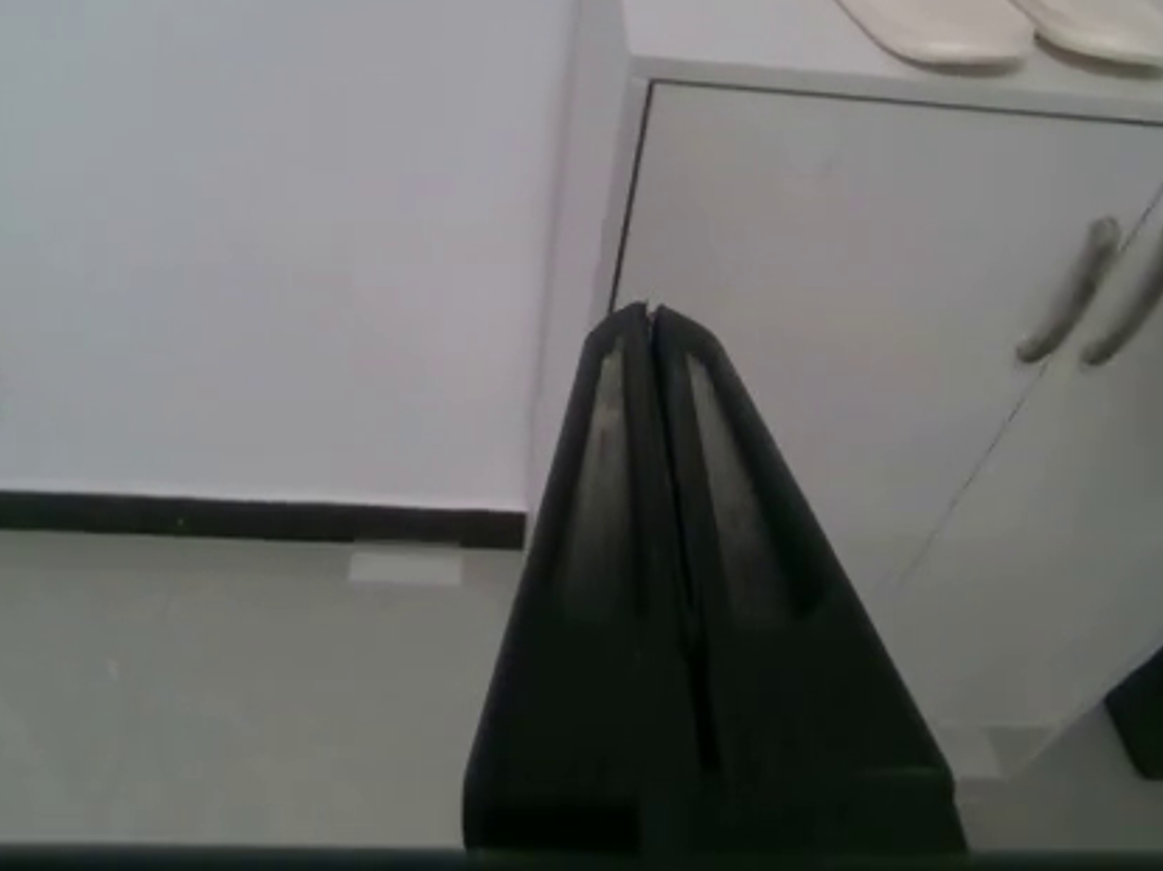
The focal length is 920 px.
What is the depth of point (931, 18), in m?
0.34
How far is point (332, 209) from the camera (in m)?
0.65
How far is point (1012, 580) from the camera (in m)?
0.58
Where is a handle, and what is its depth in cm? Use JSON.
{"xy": [1105, 234], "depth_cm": 38.1}
